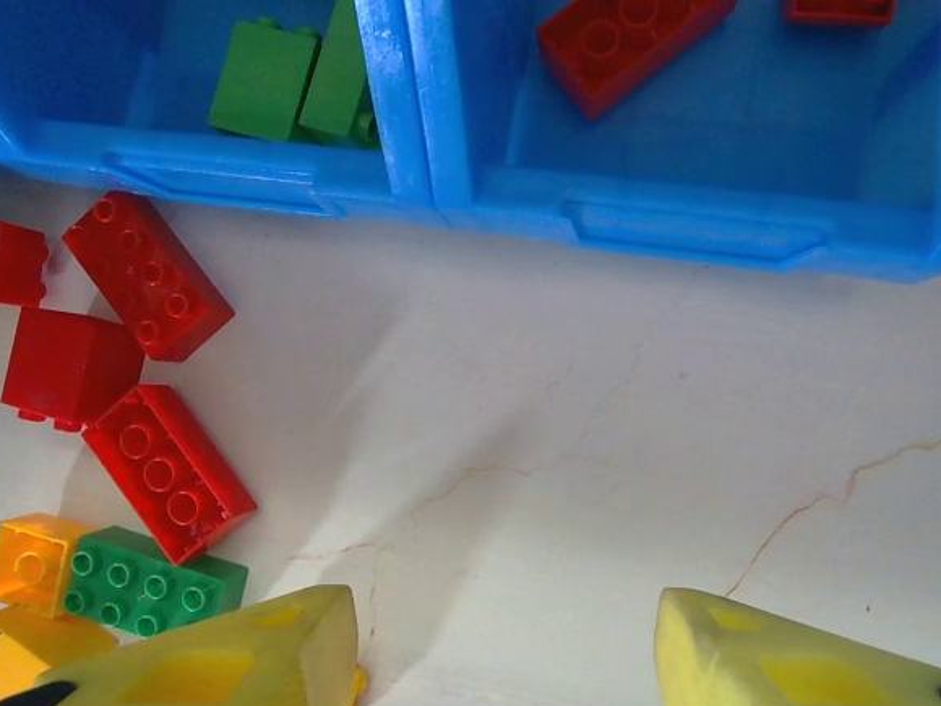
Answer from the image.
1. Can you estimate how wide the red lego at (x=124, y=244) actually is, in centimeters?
~3.5 cm
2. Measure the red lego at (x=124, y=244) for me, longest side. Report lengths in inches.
~2.5 in
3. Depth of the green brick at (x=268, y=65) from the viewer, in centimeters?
~22.0 cm
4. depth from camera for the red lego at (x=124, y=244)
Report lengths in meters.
~0.243 m
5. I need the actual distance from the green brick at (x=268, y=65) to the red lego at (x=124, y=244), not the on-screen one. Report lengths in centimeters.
~8.8 cm
